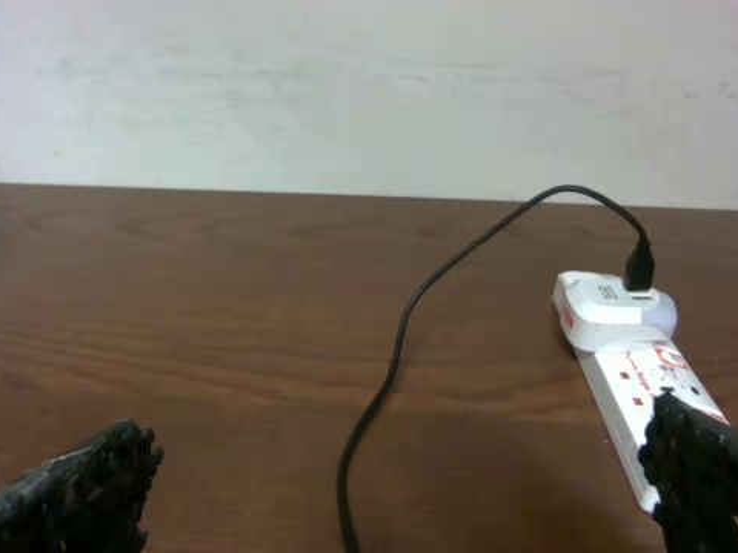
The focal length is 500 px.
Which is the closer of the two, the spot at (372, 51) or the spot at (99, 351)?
the spot at (99, 351)
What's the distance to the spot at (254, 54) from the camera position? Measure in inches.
21.9 inches
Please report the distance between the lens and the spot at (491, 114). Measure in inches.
22.2 inches
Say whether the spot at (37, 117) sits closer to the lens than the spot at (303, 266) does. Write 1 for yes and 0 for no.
0
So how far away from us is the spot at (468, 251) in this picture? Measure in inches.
18.9 inches
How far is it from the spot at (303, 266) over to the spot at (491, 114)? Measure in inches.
11.1 inches
